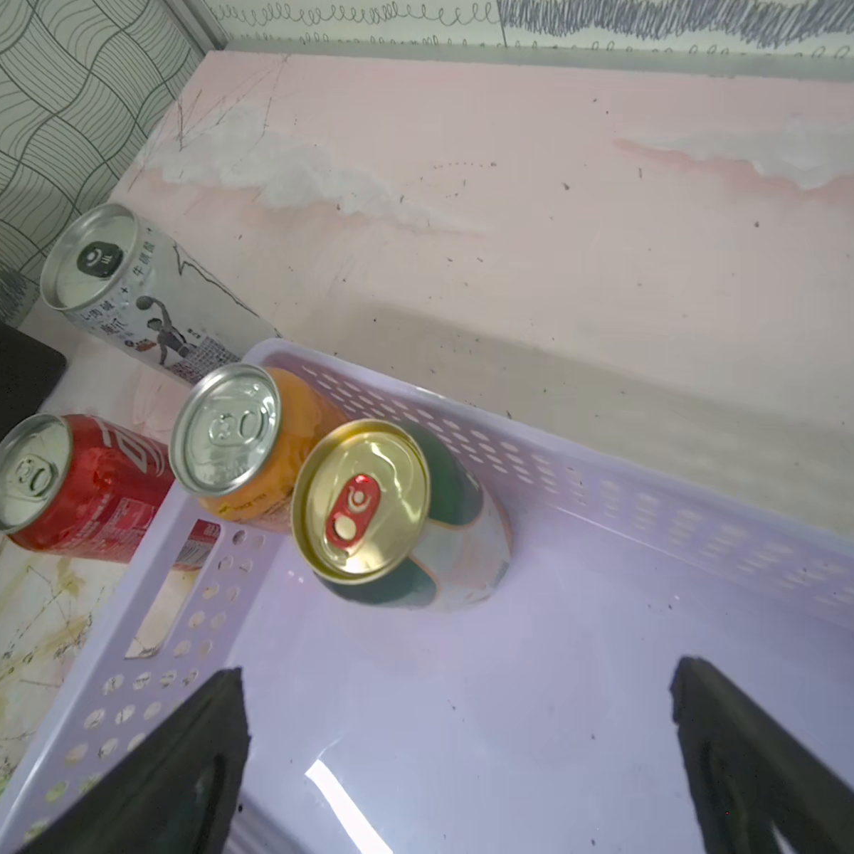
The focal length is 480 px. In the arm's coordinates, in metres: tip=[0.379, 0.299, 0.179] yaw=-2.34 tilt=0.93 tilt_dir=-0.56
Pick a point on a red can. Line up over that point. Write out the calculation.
Red can: pixel (76, 482)
Going straight down, the gripper lands at: (544, 672)
Offset right in the image ≈ -0.199 m
Offset up in the image ≈ 0.072 m
Image right, in the arm's axes = (cos(yaw), sin(yaw)) = (cos(-2.34), sin(-2.34)) = (-0.696, -0.718)
Image up, in the arm's axes = (-sin(yaw), cos(yaw)) = (0.718, -0.696)
Move = offset right · image right + offset up · image up = -0.199 · (-0.696, -0.718) + 0.072 · (0.718, -0.696) = (0.190, 0.093) m
Target = tip + move = (0.379, 0.299) + (0.190, 0.093) = (0.569, 0.392) m
Length of the move = √(0.190² + 0.093²) = 0.212 m
Lined up before moving (within 0.02 m)? 0.212 ≥ 0.02, so no
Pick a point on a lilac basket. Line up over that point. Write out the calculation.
Lilac basket: pixel (480, 727)
Going straight down, the gripper lands at: (544, 672)
Offset right in the image ≈ -0.033 m
Offset up in the image ≈ -0.024 m
Image right, in the arm's axes = (cos(yaw), sin(yaw)) = (cos(-2.34), sin(-2.34)) = (-0.696, -0.718)
Image up, in the arm's axes = (-sin(yaw), cos(yaw)) = (0.718, -0.696)
Move = offset right · image right + offset up · image up = -0.033 · (-0.696, -0.718) + (-0.024) · (0.718, -0.696) = (0.006, 0.040) m
Target = tip + move = (0.379, 0.299) + (0.006, 0.040) = (0.385, 0.339) m
Length of the move = √(0.006² + 0.040²) = 0.040 m
Lined up before moving (within 0.02 m)? 0.040 ≥ 0.02, so no
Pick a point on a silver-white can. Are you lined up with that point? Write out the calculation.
Silver-white can: pixel (124, 280)
Going straight down, the gripper lands at: (544, 672)
Offset right in the image ≈ -0.158 m
Offset up in the image ≈ 0.143 m
Image right, in the arm's axes = (cos(yaw), sin(yaw)) = (cos(-2.34), sin(-2.34)) = (-0.696, -0.718)
Image up, in the arm's axes = (-sin(yaw), cos(yaw)) = (0.718, -0.696)
Move = offset right · image right + offset up · image up = -0.158 · (-0.696, -0.718) + 0.143 · (0.718, -0.696) = (0.213, 0.014) m
Target = tip + move = (0.379, 0.299) + (0.213, 0.014) = (0.592, 0.313) m
Length of the move = √(0.213² + 0.014²) = 0.213 m
Lined up (within 0.02 m)? 0.213 ≥ 0.02, so no
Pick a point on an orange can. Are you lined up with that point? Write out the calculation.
Orange can: pixel (252, 422)
Going straight down, the gripper lands at: (544, 672)
Offset right in the image ≈ -0.100 m
Offset up in the image ≈ 0.086 m
Image right, in the arm's axes = (cos(yaw), sin(yaw)) = (cos(-2.34), sin(-2.34)) = (-0.696, -0.718)
Image up, in the arm's axes = (-sin(yaw), cos(yaw)) = (0.718, -0.696)
Move = offset right · image right + offset up · image up = -0.100 · (-0.696, -0.718) + 0.086 · (0.718, -0.696) = (0.131, 0.012) m
Target = tip + move = (0.379, 0.299) + (0.131, 0.012) = (0.510, 0.311) m
Length of the move = √(0.131² + 0.012²) = 0.132 m
Lined up (within 0.02 m)? 0.132 ≥ 0.02, so no
